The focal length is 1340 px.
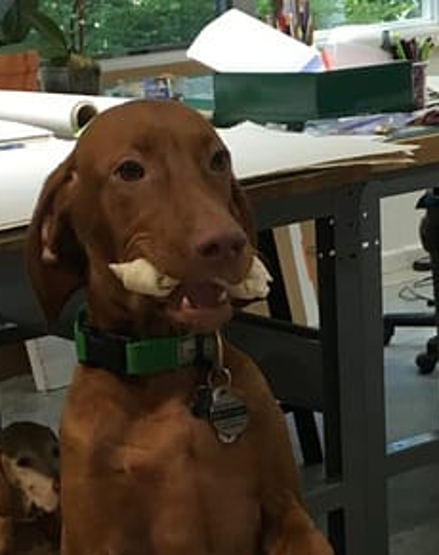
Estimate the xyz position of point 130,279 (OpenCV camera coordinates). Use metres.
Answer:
(-0.08, 0.00, 1.21)

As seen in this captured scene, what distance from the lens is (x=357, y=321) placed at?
1858 mm

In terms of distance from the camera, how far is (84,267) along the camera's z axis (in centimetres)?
136

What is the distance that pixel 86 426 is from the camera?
130 centimetres

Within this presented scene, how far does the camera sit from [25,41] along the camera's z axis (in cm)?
340

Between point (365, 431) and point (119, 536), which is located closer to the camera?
point (119, 536)

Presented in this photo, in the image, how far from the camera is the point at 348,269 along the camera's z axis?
6.05 feet

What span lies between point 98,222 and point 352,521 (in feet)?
2.69

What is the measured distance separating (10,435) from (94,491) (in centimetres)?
87

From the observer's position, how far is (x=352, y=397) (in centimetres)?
189

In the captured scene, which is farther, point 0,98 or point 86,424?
point 0,98

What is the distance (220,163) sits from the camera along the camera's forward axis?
129cm

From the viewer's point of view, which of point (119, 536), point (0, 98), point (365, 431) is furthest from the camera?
point (0, 98)

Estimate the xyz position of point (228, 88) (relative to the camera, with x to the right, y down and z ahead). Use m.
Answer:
(0.01, -0.31, 2.23)

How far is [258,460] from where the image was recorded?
51.2 inches

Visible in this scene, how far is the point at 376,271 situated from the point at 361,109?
16.9 inches

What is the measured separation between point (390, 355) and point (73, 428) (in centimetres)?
259

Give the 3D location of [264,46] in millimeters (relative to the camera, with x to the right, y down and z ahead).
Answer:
(78, -401, 2330)

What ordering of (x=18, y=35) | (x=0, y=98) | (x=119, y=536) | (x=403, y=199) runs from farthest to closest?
(x=403, y=199) > (x=18, y=35) > (x=0, y=98) > (x=119, y=536)

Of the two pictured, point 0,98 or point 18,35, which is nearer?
point 0,98

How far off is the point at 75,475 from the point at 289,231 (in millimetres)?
1779

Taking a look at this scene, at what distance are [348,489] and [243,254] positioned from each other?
79cm

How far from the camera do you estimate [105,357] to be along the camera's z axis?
1314 millimetres
